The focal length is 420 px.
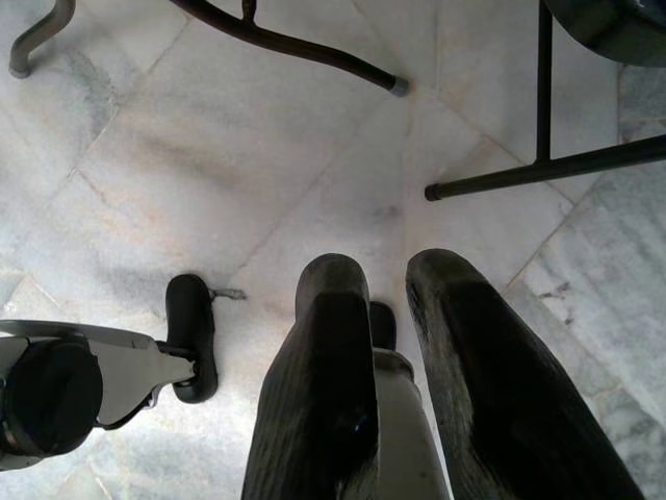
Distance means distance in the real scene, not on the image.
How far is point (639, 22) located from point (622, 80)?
1.593 feet

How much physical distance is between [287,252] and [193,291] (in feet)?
0.522

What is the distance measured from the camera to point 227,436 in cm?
64.5

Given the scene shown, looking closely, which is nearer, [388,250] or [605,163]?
[605,163]

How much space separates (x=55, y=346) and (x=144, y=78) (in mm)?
488

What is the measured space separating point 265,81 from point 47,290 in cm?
48.4

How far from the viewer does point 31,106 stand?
0.678 metres

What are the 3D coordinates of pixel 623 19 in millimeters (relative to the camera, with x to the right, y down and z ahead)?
(150, -117, 215)

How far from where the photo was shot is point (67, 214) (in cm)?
67.1

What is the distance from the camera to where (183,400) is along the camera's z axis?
2.061ft

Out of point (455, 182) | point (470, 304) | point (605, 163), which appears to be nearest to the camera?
point (470, 304)

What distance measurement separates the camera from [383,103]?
0.629m

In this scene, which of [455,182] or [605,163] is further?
[455,182]

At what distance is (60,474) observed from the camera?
67.0cm

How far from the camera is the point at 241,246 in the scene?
0.646 metres

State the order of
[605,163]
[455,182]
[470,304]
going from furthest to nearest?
[455,182], [605,163], [470,304]

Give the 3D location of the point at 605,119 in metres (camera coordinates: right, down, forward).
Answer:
(0.394, -0.185, 0.603)

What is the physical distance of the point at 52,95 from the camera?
0.674 m

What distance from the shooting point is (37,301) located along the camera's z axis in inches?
26.61

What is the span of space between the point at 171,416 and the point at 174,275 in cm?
22.1

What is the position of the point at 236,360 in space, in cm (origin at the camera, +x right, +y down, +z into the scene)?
(-14.8, 17.6, 64.5)

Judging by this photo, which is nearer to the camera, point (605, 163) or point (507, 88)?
point (605, 163)

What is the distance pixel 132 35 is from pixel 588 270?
788 mm
